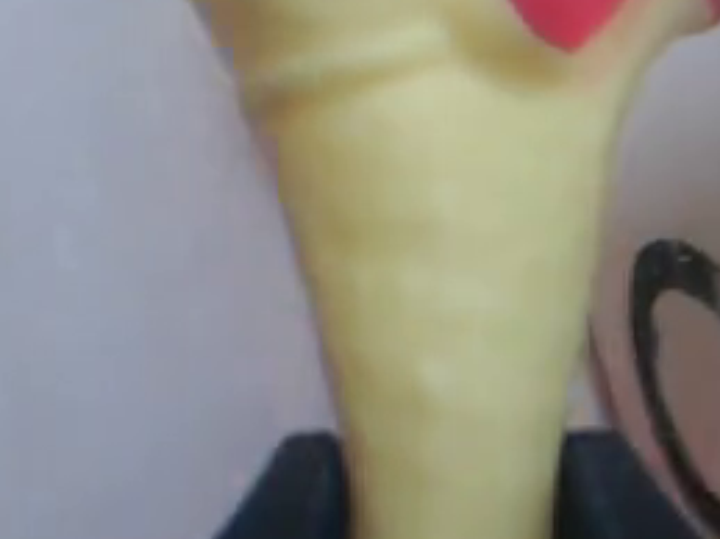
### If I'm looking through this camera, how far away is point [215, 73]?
Maybe 28.8 centimeters.

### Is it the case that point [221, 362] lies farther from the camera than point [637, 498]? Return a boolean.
True

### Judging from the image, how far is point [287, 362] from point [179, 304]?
I get 2.5 centimeters.

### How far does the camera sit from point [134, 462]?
Maybe 27.2 centimeters.

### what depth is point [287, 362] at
28.5 centimeters, roughly.

